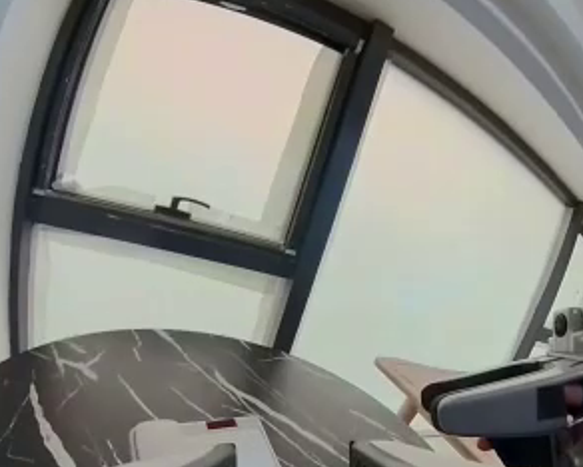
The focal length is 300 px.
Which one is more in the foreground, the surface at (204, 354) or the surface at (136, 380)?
the surface at (136, 380)
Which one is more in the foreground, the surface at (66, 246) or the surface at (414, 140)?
the surface at (66, 246)
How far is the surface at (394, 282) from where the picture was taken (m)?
1.218 meters
